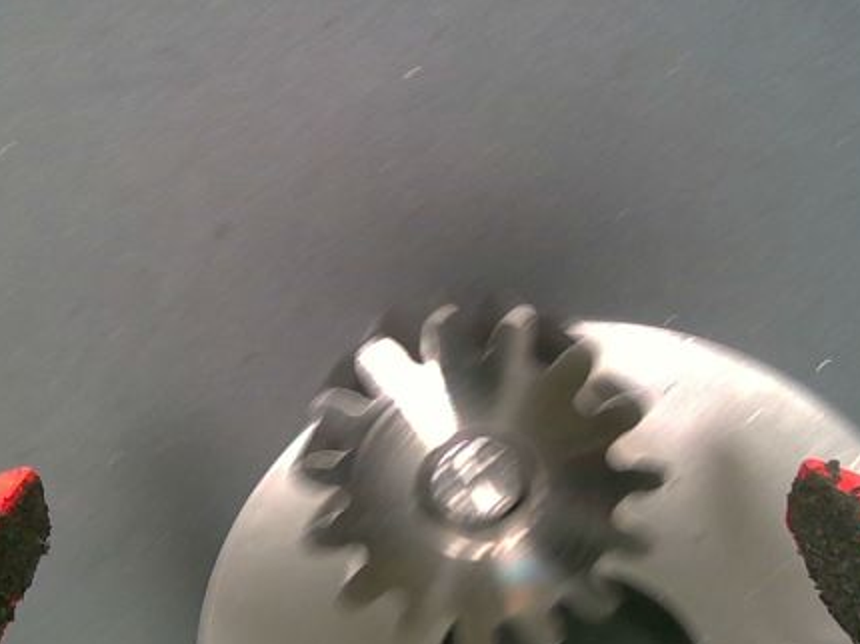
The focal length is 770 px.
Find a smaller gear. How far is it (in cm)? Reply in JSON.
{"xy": [461, 455], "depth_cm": 10.3}
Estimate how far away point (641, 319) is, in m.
0.135
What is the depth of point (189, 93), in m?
0.136
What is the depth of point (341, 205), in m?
0.137
